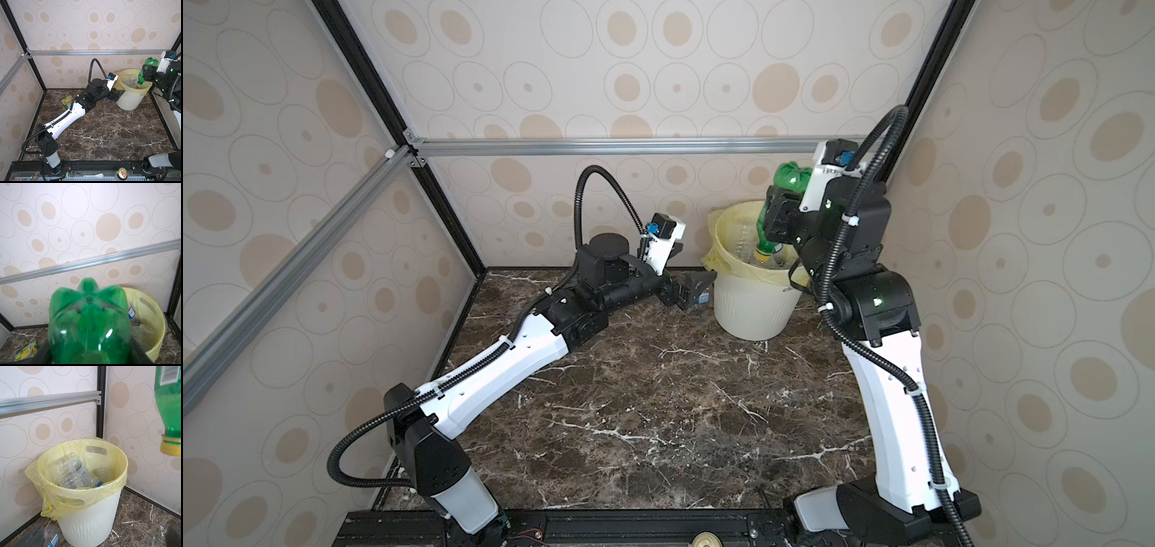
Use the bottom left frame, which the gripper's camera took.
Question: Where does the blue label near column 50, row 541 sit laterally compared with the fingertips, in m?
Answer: 0.184 m left

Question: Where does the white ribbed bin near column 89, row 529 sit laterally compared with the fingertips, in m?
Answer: 0.046 m left

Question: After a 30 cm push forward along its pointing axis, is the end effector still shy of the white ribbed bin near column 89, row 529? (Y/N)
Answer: N

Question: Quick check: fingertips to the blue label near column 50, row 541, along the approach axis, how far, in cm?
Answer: 19.9 cm

